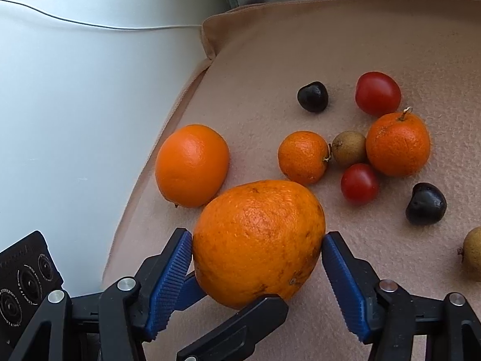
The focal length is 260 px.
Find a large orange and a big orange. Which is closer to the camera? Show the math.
Large orange: at (258, 236), depth ≈ 10.2 cm
Big orange: at (398, 145), depth ≈ 12.4 cm
Comparison: 10.2 < 12.4
Answer: large orange
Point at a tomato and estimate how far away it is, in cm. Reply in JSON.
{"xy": [377, 92], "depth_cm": 15.1}
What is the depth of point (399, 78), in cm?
16.5
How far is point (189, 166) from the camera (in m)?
0.205
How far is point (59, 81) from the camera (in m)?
0.216
